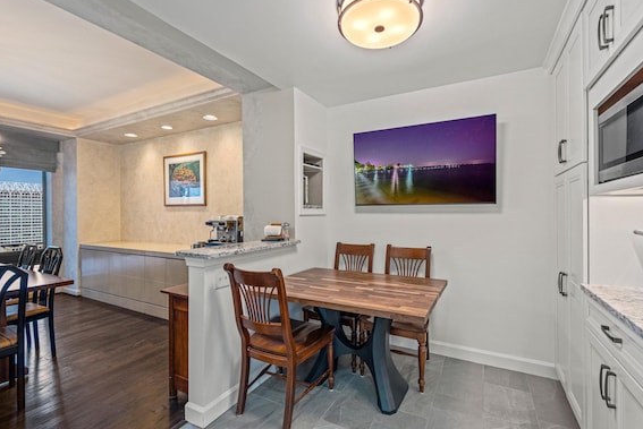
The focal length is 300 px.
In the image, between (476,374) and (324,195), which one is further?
(324,195)

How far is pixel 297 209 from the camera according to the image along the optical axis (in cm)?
290

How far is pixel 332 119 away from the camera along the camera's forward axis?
3383mm

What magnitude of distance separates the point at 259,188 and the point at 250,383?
1749mm

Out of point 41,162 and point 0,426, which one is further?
point 41,162

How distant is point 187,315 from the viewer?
7.07ft

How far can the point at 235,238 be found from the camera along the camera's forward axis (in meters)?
2.87

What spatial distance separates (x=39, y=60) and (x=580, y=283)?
4.92 m

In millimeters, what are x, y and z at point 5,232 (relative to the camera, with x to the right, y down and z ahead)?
(-4900, 287, 4911)

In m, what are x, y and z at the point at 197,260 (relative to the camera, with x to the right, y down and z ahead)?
(-0.80, 0.30, 1.99)

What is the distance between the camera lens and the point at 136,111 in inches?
162

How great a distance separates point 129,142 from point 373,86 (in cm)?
448

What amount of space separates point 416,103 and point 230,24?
70.6 inches

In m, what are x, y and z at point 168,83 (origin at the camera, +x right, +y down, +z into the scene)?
(-1.79, -1.55, 3.65)

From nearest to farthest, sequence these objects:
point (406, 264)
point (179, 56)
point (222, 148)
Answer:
point (179, 56) → point (406, 264) → point (222, 148)

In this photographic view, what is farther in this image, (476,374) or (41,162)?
(41,162)

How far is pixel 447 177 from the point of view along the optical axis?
267 centimetres

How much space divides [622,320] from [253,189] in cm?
284

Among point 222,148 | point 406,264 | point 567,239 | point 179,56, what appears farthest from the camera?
point 222,148

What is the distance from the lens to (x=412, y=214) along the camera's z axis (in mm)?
2951

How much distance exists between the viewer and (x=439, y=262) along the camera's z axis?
9.24 ft

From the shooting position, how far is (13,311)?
2.91 meters

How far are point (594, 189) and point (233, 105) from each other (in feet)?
11.1
